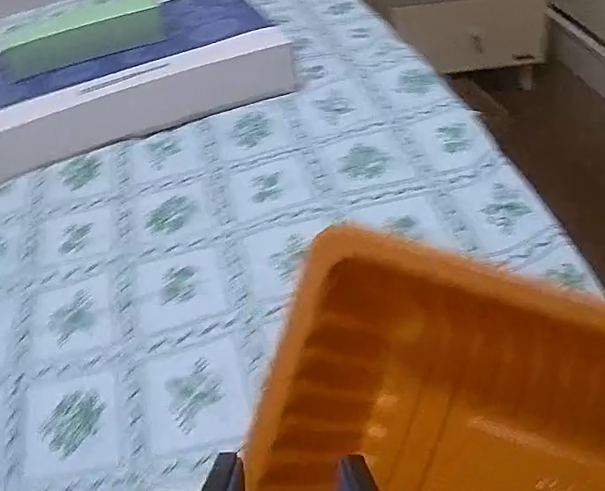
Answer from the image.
Estimate the distance from the camera to the surface at (354,63).
=> approx. 27.3 inches
How far into the scene is the surface at (62,307), counting from the camera?
=> approx. 18.6 inches
Work out how far the surface at (206,105) is from the camera's viewpoint.
=> approx. 25.3 inches
Depth order question: does the surface at (88,207) come after the surface at (332,462) going away from the camera?
=> yes
Is the surface at (70,334) in front of the surface at (350,375), as seen from the camera?
=> no
How distant is the surface at (88,207) from the surface at (206,105)?
=> approx. 6.4 inches
Measure the surface at (350,375) to the surface at (70,334), straight line.
=> approx. 9.8 inches
